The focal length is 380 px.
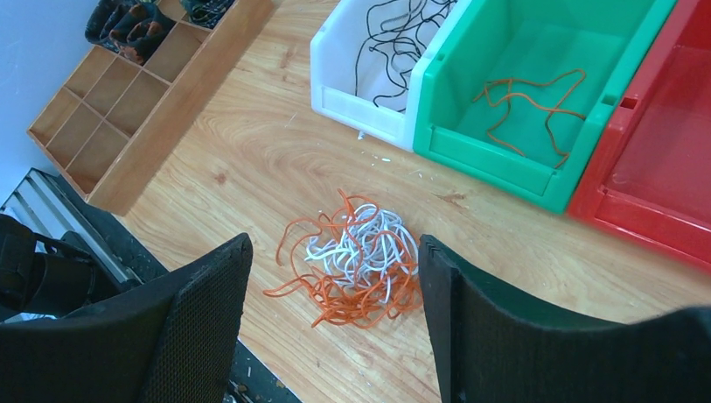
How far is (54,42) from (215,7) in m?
0.302

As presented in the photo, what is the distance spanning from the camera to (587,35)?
0.318 meters

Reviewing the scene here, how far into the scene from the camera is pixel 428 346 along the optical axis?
28.0cm

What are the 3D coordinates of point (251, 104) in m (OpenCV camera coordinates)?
(-0.128, -0.119, 0.457)

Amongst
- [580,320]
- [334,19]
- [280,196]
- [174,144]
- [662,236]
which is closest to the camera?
[580,320]

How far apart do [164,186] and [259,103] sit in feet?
0.517

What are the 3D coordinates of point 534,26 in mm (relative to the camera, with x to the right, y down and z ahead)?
(163, -159, 340)

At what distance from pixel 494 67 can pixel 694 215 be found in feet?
0.614

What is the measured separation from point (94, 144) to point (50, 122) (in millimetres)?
158

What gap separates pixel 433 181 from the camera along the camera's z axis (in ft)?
1.072

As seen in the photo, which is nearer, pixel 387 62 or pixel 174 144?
pixel 387 62

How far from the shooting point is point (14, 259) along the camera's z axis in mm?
344

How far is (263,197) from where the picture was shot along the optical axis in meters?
0.395

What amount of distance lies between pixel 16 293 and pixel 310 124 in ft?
1.053

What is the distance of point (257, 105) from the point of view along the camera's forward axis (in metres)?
0.452

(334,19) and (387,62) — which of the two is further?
(387,62)

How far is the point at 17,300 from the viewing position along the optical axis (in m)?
0.350

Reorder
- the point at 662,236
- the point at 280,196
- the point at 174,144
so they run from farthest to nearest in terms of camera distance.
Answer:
the point at 174,144 → the point at 280,196 → the point at 662,236

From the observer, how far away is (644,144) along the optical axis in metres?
0.270

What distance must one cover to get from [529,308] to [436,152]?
0.228 m

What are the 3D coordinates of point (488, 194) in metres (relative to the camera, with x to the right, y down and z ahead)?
(0.107, -0.006, 0.304)

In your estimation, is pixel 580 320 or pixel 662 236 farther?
pixel 662 236

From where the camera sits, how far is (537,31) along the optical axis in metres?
0.337
